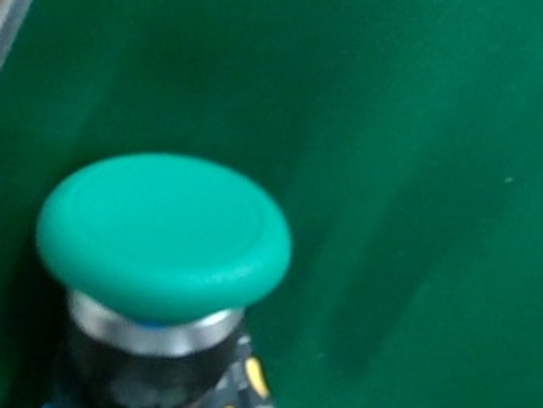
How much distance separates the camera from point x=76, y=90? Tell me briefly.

By my estimate, point x=76, y=90 is 12.0 centimetres from the camera.

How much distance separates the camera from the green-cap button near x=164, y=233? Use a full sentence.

By my estimate, the green-cap button near x=164, y=233 is 11.1 centimetres from the camera.

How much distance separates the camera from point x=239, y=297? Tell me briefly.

By my estimate, point x=239, y=297 is 11.1 centimetres from the camera.

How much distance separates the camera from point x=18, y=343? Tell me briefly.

By my estimate, point x=18, y=343 is 13.8 centimetres from the camera.

